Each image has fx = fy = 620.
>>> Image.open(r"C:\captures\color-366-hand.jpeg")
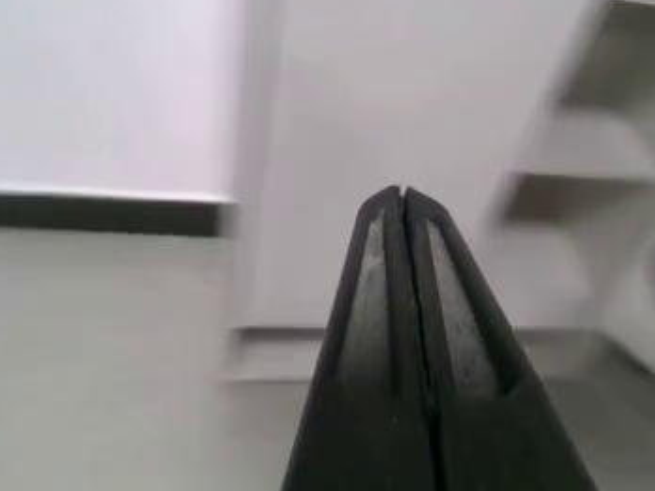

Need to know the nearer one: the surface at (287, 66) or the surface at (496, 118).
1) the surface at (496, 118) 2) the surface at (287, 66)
2)

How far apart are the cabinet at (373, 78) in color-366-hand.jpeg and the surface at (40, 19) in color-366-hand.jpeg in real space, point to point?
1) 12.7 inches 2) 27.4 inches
1)

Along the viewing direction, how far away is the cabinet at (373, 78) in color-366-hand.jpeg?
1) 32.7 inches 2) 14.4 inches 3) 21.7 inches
2)

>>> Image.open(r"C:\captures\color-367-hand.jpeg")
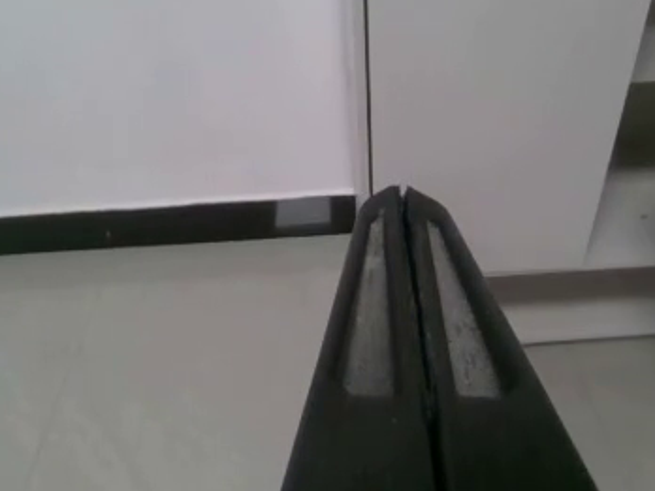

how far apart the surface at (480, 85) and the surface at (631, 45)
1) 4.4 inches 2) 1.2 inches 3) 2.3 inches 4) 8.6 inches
1)

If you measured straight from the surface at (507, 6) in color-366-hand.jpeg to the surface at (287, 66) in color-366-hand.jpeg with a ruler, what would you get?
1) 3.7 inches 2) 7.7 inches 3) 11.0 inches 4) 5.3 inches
4)

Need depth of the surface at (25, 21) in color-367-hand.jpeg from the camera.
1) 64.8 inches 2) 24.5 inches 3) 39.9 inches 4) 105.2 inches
2)

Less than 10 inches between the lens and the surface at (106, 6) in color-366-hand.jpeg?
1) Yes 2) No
2)

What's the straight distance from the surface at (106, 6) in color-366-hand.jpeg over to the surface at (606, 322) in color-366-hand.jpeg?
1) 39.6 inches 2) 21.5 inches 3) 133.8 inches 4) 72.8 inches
2)

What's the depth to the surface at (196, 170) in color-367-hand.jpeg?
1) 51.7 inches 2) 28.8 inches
2)

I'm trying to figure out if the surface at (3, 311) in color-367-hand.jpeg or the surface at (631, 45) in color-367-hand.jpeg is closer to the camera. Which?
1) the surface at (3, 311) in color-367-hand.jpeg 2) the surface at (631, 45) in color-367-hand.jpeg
2)

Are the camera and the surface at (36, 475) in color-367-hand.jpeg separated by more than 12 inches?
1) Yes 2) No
1)

